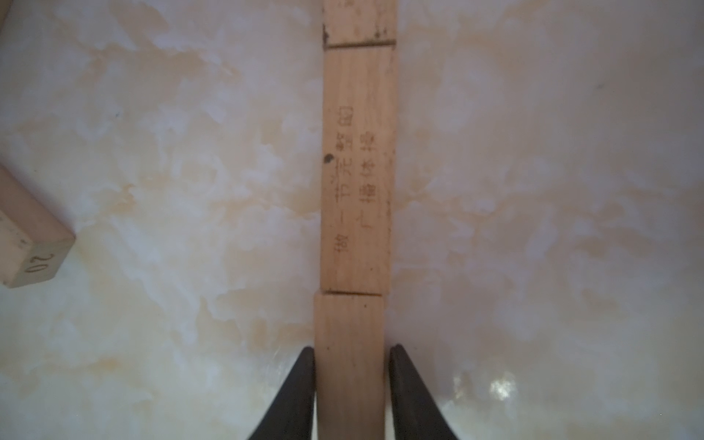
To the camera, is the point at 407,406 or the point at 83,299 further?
the point at 83,299

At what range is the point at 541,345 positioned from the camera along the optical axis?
0.090 metres

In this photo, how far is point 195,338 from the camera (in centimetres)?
10.9

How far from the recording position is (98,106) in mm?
109

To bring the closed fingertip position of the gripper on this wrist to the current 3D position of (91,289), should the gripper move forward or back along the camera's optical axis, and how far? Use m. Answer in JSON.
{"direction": "forward", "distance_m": 0.020}

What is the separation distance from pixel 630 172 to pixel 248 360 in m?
0.158

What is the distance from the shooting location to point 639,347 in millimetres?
86

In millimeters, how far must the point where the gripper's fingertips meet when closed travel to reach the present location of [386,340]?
16

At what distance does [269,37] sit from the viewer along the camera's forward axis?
0.098 meters

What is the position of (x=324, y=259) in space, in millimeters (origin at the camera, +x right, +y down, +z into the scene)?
(-8, 12, 84)

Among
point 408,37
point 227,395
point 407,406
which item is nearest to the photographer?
point 407,406

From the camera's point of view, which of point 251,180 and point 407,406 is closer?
point 407,406

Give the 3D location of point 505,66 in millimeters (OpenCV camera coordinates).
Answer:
(54, -50, 86)

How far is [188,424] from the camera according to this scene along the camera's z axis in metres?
0.112

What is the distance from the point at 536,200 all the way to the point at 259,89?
11.1 centimetres

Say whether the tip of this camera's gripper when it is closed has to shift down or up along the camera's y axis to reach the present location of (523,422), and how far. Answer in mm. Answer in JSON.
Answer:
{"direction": "down", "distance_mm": 20}

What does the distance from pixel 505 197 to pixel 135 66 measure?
15.9cm

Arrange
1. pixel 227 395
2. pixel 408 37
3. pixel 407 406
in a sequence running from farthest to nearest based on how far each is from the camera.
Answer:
pixel 227 395, pixel 408 37, pixel 407 406

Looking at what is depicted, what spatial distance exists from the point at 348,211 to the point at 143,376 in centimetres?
12.3

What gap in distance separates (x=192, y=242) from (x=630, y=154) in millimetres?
167

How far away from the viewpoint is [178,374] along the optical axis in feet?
0.366

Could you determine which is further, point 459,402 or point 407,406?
point 459,402

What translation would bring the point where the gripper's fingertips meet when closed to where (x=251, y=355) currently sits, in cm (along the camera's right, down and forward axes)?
(-4.3, 0.4, 1.1)

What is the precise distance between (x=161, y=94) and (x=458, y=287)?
0.465ft

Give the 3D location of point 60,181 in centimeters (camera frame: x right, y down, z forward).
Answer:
(-13.3, -1.7, 11.4)

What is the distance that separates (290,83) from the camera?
0.097 meters

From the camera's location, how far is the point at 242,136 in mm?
101
